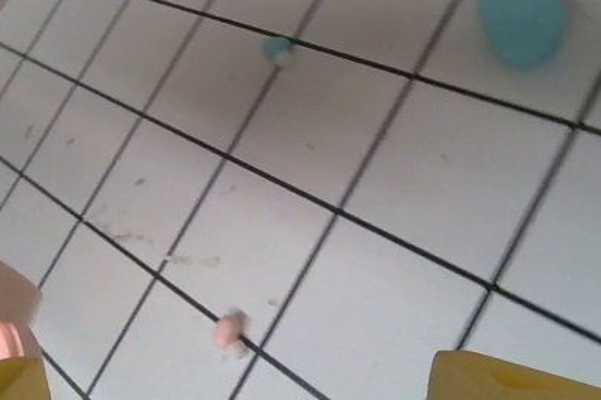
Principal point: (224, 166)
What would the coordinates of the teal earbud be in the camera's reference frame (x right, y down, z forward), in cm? 3.8, -8.5, 43.5
